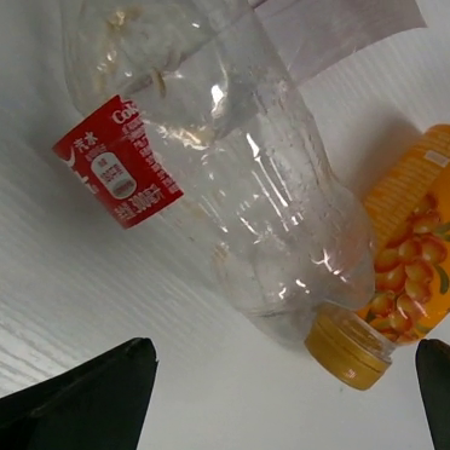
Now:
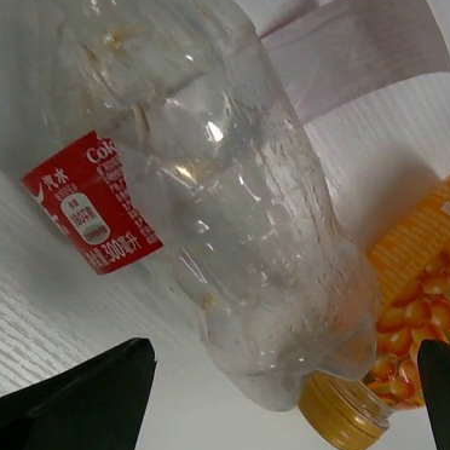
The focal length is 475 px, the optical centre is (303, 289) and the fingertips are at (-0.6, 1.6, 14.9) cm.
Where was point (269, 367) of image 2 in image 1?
[279, 300]
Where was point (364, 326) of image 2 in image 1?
[363, 260]
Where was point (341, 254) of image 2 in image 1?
[338, 196]
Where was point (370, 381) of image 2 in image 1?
[372, 318]
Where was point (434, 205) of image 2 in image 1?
[418, 154]
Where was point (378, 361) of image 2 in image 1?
[377, 298]
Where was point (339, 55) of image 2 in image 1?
[322, 20]
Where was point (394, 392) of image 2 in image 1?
[394, 326]
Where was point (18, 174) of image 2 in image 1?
[48, 145]
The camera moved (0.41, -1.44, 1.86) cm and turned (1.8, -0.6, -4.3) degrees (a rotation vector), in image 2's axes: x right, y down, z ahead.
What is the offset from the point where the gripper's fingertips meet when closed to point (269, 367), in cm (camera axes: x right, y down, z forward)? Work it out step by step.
In image 1: (279, 300)
Lens distortion: small
With the camera's turn undone = (279, 300) rotated by (-1.8, 0.6, 4.3) degrees = (283, 313)
Parallax in y = 313 − 367 = -54 px
Pixels from centre = 313 − 289 = 24 px
Depth = (focal length × move down − pixels from centre × move ahead) / parallax = (475 × (-1.44) − 24 × 1.86) / (-54) = (-684 − 44.64) / (-54) = -728.64 / (-54) = 13.5 cm
Right of the camera = (x − centre x) × depth / focal length = (269 − 303) × 13.5 / 475 = -1.0 cm
Down from the camera = (y − centre y) × depth / focal length = (367 − 289) × 13.5 / 475 = 2.2 cm
From the fingertips = (right, down, depth) − fingertips = (-1.0, 2.2, 13.5) − (-0.6, 1.6, 14.9) = (-0.4, 0.6, -1.4) cm
Between the fingers? yes
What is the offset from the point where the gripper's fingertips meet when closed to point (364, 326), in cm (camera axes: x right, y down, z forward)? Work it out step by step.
In image 1: (363, 260)
Lens distortion: small
With the camera's turn undone = (363, 260) rotated by (-1.8, 0.6, 4.3) degrees = (369, 280)
Parallax in y = 280 − 326 = -46 px
Pixels from centre = 280 − 289 = -9 px
Depth = (focal length × move down − pixels from centre × move ahead) / parallax = (475 × (-1.44) − (-9) × 1.86) / (-46) = (-684 − (-16.74)) / (-46) = -667.26 / (-46) = 14.5 cm
Right of the camera = (x − centre x) × depth / focal length = (364 − 303) × 14.5 / 475 = 1.9 cm
Down from the camera = (y − centre y) × depth / focal length = (326 − 289) × 14.5 / 475 = 1.1 cm
From the fingertips = (right, down, depth) − fingertips = (1.9, 1.1, 14.5) − (-0.6, 1.6, 14.9) = (2.5, -0.5, -0.4) cm
Between the fingers? maybe
